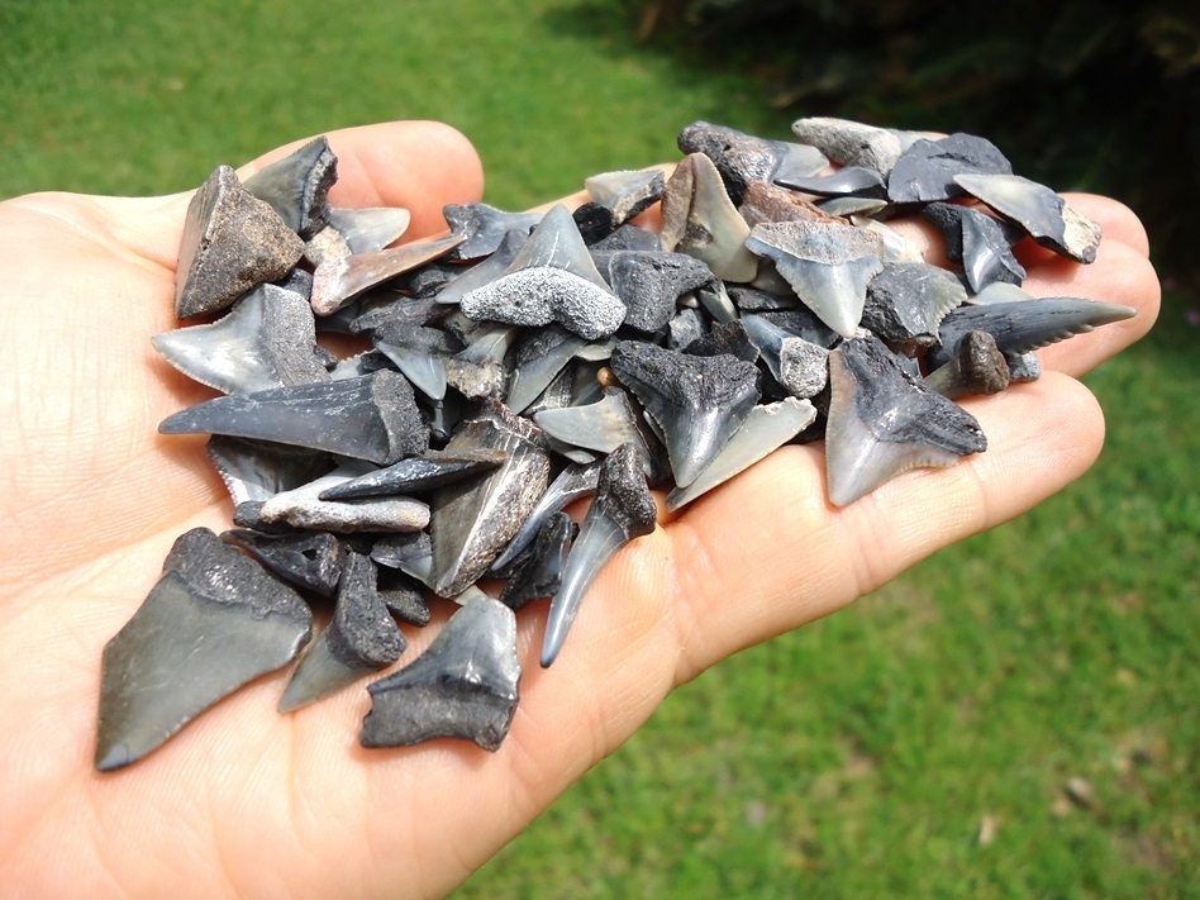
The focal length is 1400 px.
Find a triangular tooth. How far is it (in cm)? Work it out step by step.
Position in the image: (318, 418)
Endpoints: (163, 420), (419, 418)
Size in the image = √((419 − 163)² + (420 − 418)²) = 256 px
Actual size ≈ 3.2 cm
Distance = focal length × actual size ÷ size in the image = 1400 × 3.2 ÷ 256 = 17.5 cm
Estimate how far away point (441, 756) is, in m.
0.163
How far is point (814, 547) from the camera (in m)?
0.174
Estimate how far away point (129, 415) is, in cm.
18.3
